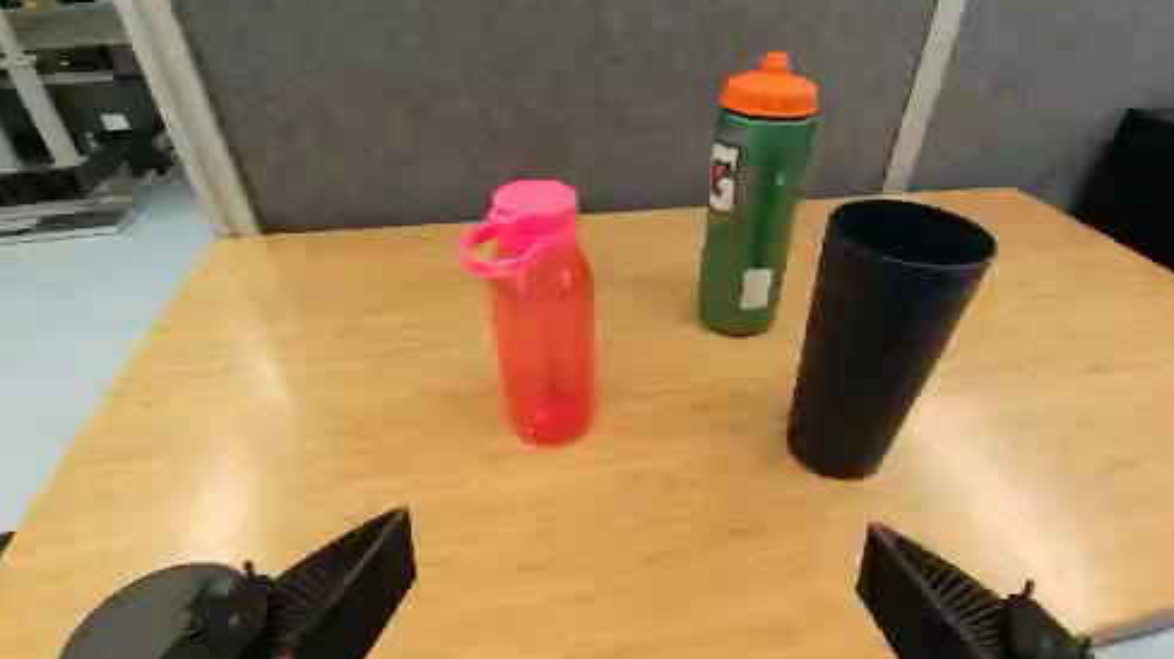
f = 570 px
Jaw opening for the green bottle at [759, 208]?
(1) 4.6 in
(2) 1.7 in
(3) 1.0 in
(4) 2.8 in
(4)
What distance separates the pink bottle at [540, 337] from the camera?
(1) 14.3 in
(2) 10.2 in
(1)
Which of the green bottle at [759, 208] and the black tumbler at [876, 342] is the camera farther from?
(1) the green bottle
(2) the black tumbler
(1)
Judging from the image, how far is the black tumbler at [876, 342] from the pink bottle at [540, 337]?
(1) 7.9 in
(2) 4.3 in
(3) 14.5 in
(1)
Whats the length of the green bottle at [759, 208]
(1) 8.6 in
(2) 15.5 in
(1)
